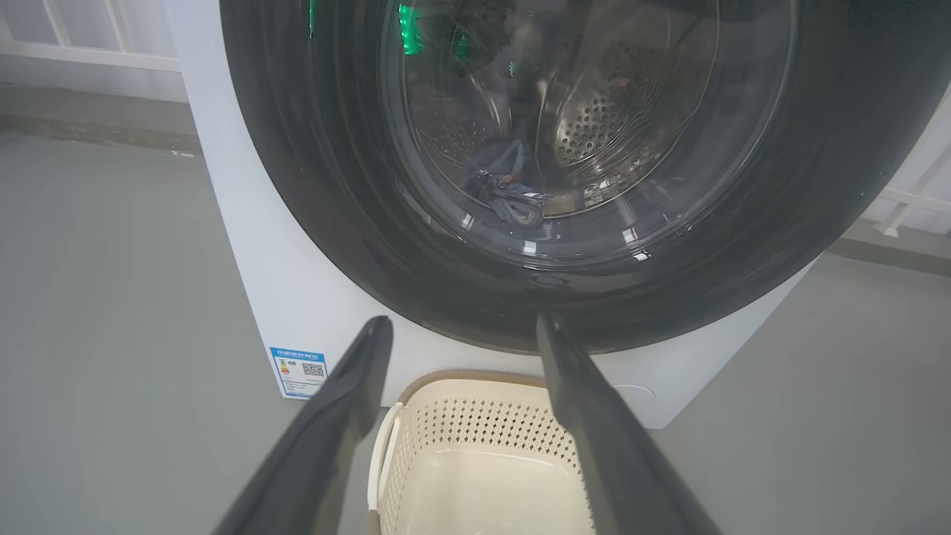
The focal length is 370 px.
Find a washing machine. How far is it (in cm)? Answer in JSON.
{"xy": [414, 143], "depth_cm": 29.9}
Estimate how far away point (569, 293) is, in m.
0.34
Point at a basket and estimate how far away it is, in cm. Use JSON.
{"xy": [473, 461], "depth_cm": 48.4}
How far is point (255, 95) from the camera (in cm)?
23.2
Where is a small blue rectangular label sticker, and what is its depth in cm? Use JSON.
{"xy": [302, 366], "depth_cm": 44.4}
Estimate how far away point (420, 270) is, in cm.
31.9
